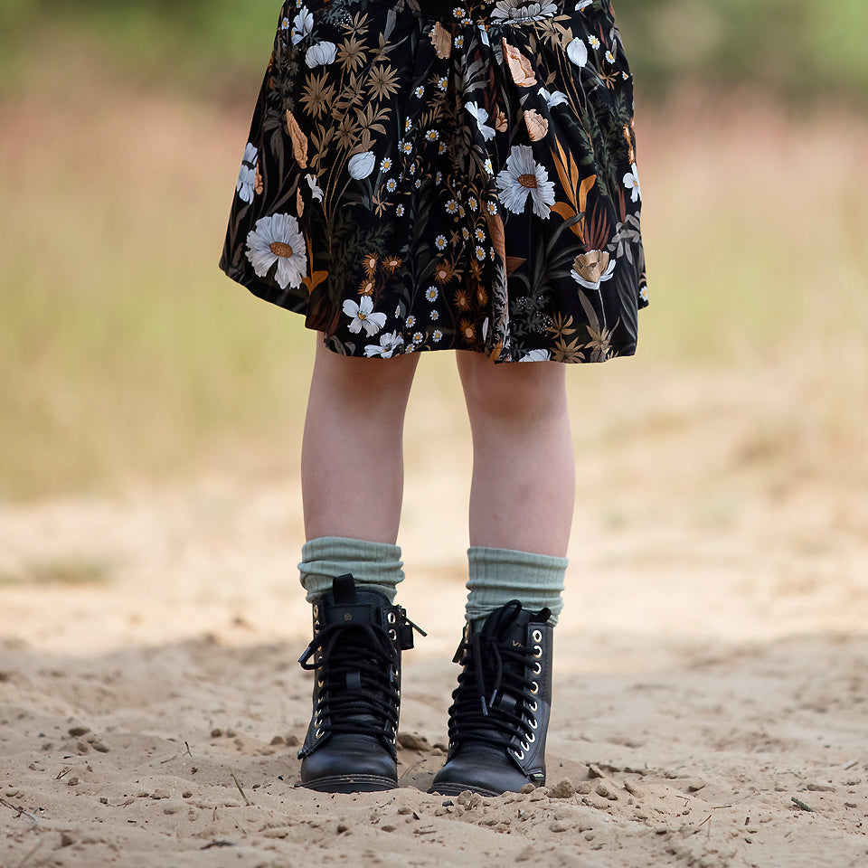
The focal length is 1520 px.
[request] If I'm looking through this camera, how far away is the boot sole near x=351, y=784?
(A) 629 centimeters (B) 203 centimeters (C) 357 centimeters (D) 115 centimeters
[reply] D
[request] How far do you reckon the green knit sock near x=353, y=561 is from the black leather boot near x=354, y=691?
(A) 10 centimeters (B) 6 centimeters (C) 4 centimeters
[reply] A
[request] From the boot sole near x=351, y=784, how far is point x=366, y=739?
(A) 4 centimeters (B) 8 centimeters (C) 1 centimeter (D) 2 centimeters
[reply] A
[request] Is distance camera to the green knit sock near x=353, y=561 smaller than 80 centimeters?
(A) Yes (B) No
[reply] B
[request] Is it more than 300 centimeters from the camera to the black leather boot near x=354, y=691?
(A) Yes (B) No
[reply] B
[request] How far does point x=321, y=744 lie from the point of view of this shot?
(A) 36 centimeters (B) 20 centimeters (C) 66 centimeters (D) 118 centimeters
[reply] D
